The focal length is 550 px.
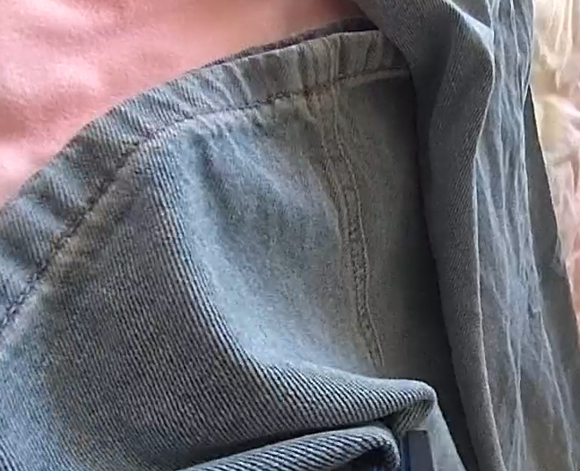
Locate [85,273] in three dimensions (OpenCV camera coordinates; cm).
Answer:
(-4.7, 0.8, 12.1)

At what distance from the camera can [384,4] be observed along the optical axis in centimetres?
19.1

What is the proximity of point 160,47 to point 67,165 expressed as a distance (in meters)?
0.05

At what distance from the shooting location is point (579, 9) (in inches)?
16.87

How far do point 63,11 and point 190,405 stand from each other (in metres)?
0.10

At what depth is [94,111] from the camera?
0.14 meters

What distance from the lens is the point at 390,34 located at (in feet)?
0.64

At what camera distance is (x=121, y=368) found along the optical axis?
118 millimetres

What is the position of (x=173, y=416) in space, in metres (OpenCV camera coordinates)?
(-0.027, 0.040, 0.117)

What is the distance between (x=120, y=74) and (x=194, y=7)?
36 mm

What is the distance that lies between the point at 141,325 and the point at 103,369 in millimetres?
13

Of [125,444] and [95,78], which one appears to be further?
[95,78]

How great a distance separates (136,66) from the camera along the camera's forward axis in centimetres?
14.9

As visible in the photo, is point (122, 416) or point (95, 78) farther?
point (95, 78)

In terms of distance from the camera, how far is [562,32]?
1.307 ft

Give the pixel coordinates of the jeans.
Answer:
[205,264]

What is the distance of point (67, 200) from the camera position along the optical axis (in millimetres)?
123
